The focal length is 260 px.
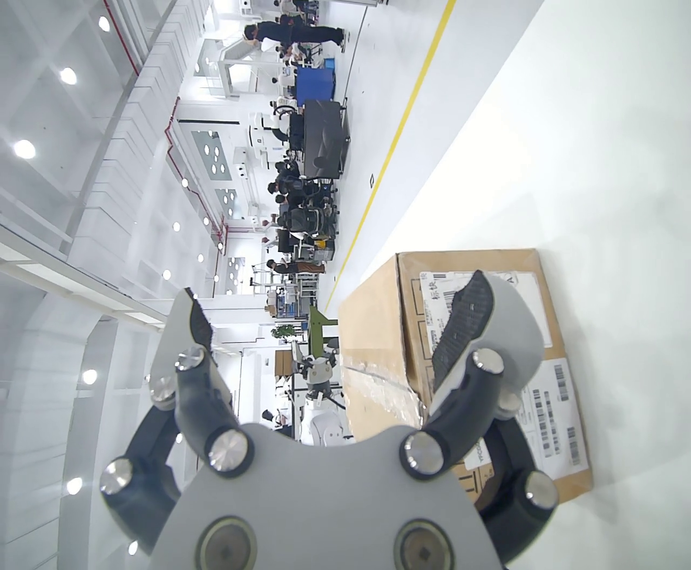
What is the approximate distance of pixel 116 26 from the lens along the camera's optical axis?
3.572 meters

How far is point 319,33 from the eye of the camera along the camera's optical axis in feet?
11.229

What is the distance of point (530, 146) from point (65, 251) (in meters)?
5.431

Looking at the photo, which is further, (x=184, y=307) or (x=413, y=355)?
(x=413, y=355)

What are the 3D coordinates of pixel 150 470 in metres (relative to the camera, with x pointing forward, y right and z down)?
(0.061, -0.048, 0.051)

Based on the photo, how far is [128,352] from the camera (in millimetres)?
4615

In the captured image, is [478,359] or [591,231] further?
[591,231]

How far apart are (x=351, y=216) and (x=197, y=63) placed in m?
5.600

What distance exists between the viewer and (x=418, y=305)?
217mm

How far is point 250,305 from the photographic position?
6.174 m

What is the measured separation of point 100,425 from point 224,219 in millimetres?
5035

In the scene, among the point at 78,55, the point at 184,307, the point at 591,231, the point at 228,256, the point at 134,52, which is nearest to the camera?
the point at 184,307

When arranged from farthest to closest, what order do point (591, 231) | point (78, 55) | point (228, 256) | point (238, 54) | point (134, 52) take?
1. point (228, 256)
2. point (238, 54)
3. point (134, 52)
4. point (78, 55)
5. point (591, 231)

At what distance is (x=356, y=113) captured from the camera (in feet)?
10.724

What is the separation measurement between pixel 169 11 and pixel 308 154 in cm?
469.3

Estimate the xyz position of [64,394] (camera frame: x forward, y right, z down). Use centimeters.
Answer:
(355.6, -417.4, 188.2)

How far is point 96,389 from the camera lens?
3982 millimetres

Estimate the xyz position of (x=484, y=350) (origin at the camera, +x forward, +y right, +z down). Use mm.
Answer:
(74, 44, 23)

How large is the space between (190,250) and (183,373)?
750.6 cm

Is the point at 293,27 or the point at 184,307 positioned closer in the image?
the point at 184,307

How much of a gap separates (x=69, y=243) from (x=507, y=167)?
5.362 meters

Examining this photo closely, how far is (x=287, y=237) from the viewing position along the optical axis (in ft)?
15.546

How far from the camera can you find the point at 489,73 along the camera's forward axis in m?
1.099
